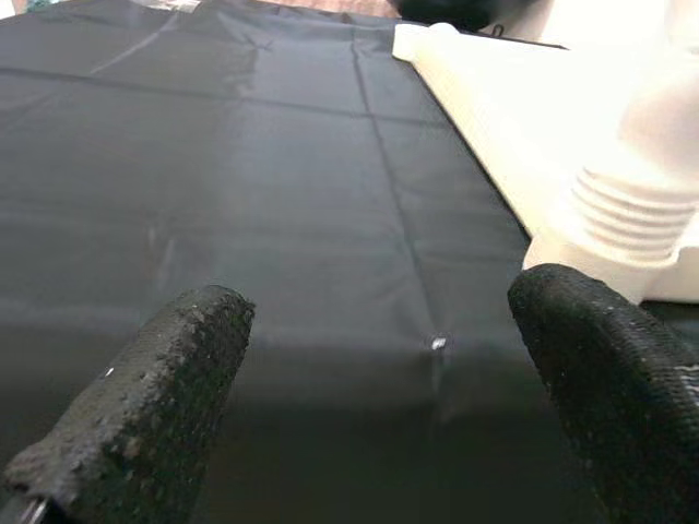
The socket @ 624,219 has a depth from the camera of 19.0 centimeters.
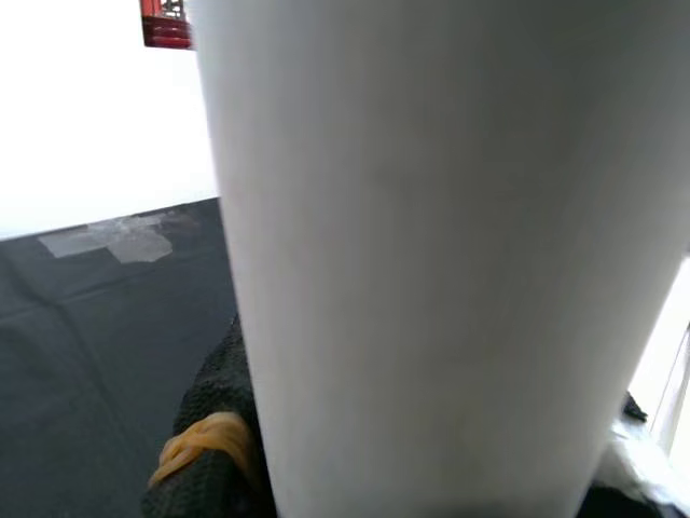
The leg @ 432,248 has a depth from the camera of 4.5 centimeters.
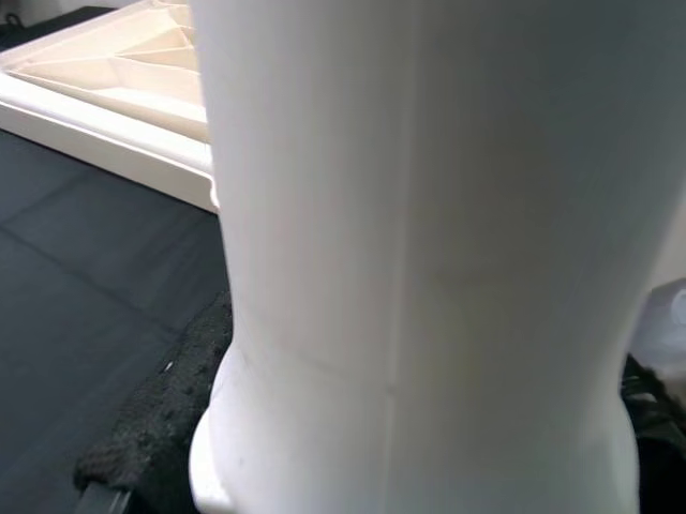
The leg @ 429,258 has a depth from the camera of 4.9 centimeters.
